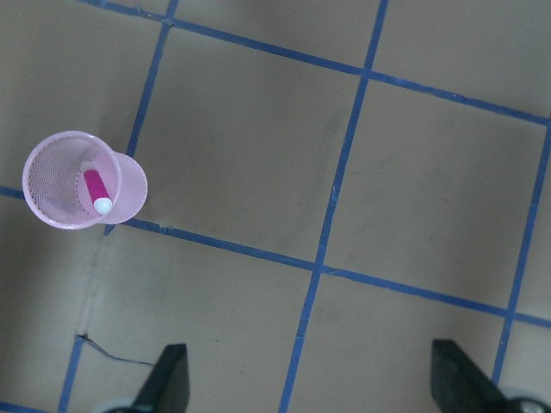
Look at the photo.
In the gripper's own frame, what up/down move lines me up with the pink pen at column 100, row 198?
4.3 centimetres up
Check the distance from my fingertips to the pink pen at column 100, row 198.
approx. 26.5 centimetres
